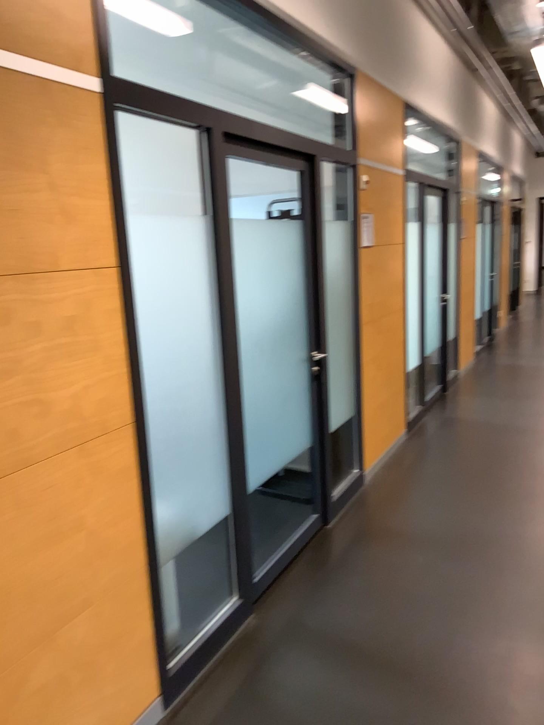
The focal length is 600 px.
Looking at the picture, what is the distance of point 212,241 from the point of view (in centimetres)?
251

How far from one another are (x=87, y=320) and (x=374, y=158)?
116 inches

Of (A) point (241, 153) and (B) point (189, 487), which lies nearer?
(B) point (189, 487)

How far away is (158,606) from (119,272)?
3.86 ft

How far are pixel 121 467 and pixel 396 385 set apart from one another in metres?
3.23

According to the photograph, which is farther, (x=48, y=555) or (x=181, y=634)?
(x=181, y=634)

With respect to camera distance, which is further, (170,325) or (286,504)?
(286,504)

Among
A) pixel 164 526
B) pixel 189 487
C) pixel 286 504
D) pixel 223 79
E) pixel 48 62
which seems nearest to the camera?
pixel 48 62

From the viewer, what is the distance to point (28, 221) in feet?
5.12

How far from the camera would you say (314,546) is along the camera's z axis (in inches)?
129

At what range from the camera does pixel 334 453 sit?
382 cm

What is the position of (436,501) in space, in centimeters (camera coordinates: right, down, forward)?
(103, 91, 374)

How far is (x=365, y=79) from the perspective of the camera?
3979mm

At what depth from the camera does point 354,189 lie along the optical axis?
3.86 m

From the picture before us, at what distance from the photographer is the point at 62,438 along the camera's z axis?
1.71 m

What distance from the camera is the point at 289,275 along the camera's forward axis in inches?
125

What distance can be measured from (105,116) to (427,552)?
2.57m

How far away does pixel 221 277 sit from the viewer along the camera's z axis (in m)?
2.55

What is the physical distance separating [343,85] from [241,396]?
2.32m

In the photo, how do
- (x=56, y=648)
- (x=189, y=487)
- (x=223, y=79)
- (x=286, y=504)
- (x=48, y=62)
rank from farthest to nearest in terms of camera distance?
1. (x=223, y=79)
2. (x=286, y=504)
3. (x=189, y=487)
4. (x=56, y=648)
5. (x=48, y=62)

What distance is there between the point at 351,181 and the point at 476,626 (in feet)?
8.65

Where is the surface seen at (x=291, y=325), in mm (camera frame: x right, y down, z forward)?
(112, -154, 3207)

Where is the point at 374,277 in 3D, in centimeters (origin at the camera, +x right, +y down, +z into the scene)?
(74, -55, 431)
